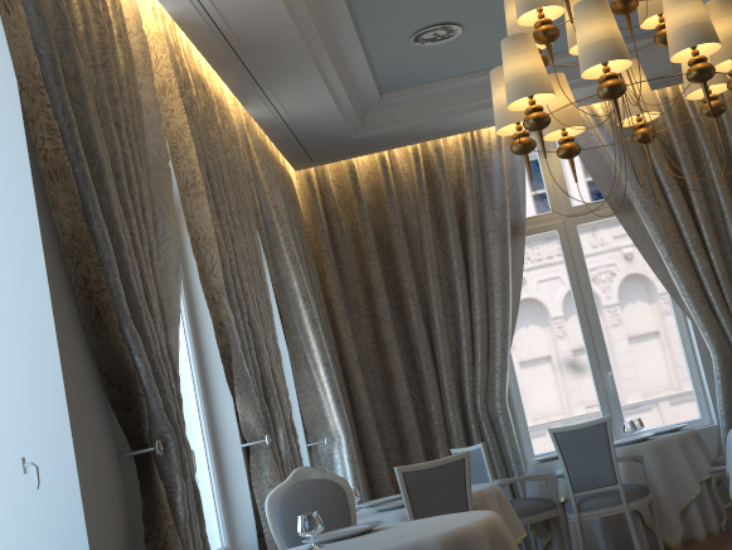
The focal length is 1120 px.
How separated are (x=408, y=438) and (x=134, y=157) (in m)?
5.59

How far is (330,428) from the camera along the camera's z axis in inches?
381

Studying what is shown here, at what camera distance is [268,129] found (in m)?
9.59

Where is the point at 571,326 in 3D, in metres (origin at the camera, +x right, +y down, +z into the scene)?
(3.22, 0.80, 17.40)

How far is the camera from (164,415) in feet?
16.3

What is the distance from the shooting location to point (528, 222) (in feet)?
36.9

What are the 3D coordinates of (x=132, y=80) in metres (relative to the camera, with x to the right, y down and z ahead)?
(-1.25, -1.05, 6.08)

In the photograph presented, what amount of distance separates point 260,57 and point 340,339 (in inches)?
144

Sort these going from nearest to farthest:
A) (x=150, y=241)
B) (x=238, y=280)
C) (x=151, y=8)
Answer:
(x=150, y=241) → (x=151, y=8) → (x=238, y=280)

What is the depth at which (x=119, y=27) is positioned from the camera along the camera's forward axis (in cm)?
599

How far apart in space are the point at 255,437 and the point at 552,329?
10.8 meters

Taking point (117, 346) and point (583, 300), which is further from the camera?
point (583, 300)

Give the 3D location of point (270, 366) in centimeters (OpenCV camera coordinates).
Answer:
(-63, 61, 754)

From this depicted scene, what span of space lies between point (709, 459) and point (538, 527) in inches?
61.1

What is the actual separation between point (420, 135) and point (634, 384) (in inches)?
314

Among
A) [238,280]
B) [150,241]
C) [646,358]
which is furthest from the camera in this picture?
[646,358]

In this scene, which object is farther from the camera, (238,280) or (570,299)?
(570,299)

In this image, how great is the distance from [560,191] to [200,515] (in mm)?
6991

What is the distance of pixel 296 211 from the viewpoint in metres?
10.5

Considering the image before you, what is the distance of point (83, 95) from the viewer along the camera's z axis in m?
4.96

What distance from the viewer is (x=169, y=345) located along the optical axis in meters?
5.37

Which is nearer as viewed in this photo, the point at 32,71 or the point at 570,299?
the point at 32,71

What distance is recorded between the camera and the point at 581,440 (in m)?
8.19
